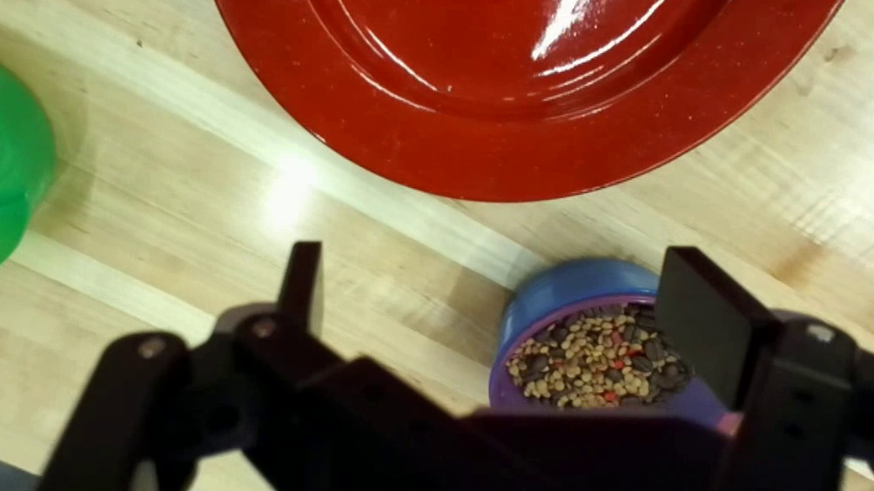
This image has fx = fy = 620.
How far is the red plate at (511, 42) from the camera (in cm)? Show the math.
Real size ~ 23.0 cm
Edge pixels: (240, 49), (805, 49)
Size in pixels = 805 - 240 = 565 px
Distance from the camera = focal length * real size / size in pixels = 620 * 23.0 / 565 = 25.2 cm
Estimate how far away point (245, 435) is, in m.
0.114
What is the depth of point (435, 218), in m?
0.323
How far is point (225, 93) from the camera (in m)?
0.300
